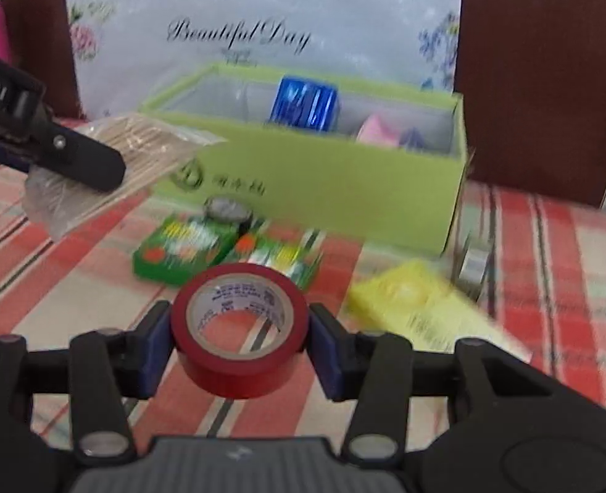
Say which is nearer to the lens: the point seen at x=306, y=105 or the surface at x=17, y=52.
The point seen at x=306, y=105
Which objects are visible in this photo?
Tape roll, open box, small packets, bag of thin sticks, tablecloth, printed white bag or sheet, grippers
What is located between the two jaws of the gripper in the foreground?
A roll of tape
Could you estimate how far the surface at x=413, y=417 is from the camera? Report lengths in inches.
~9.9 inches
camera to the surface at x=507, y=53 distance pls
Report lengths in inches.
~15.8 inches
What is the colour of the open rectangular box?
Light green
